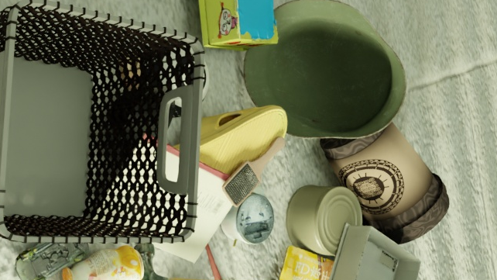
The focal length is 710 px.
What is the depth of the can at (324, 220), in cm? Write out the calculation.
Edges: (285, 220), (362, 220)
Physical size parallel to the image plane ≈ 13.9 cm
Size in pixels = 362 - 285 = 77 px
Distance = focal length · physical size / size in pixels = 710 · 13.9 / 77 = 128.2 cm
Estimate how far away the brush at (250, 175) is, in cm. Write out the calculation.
Edges: (284, 139), (228, 198)
Physical size parallel to the image plane ≈ 12.8 cm
Size in pixels = √((284 - 228)² + (198 - 139)²) = 81 px
Distance = focal length · physical size / size in pixels = 710 · 12.8 / 81 = 112.2 cm
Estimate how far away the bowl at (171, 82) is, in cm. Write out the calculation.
Edges: (171, 47), (201, 102)
Physical size parallel to the image plane ≈ 9.6 cm
Size in pixels = √((201 - 171)² + (102 - 47)²) = 63 px
Distance = focal length · physical size / size in pixels = 710 · 9.6 / 63 = 108.2 cm
